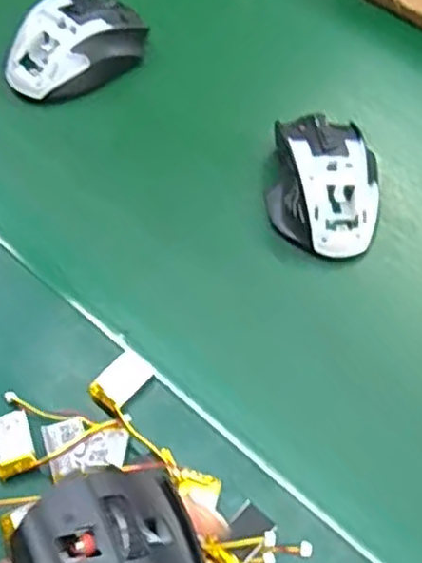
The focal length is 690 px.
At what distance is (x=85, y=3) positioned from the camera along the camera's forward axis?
1.793 feet

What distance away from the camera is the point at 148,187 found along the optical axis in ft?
1.645

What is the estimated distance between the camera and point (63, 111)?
1.725ft

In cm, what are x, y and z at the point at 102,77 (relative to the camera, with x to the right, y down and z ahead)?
(-8.2, -15.4, 53.3)

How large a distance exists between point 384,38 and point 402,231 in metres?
0.210

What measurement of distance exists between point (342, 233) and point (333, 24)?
238mm

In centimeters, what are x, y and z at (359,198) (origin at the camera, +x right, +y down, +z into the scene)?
(9.8, -5.5, 45.1)

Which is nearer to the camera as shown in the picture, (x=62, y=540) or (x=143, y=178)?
(x=62, y=540)

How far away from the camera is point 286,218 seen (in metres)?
0.459

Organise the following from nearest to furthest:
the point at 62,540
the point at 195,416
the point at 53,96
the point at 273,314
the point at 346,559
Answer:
the point at 62,540
the point at 346,559
the point at 195,416
the point at 273,314
the point at 53,96

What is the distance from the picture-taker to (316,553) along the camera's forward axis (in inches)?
13.08

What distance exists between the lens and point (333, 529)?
34.7 centimetres

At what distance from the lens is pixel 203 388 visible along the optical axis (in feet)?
1.558

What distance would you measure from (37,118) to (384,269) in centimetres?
27.6

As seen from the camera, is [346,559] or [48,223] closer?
[346,559]

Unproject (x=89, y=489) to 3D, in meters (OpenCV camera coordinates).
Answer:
(-0.039, 0.066, 0.218)

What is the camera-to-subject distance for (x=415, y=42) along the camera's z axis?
0.586 meters

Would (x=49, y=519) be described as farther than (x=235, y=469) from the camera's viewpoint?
No

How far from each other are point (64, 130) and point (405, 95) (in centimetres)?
27.3

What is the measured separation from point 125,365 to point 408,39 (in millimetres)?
390

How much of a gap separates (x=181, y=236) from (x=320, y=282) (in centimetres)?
10.3

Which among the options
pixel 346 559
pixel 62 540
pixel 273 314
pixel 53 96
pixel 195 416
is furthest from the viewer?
pixel 53 96

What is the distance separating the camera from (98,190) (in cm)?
50.3
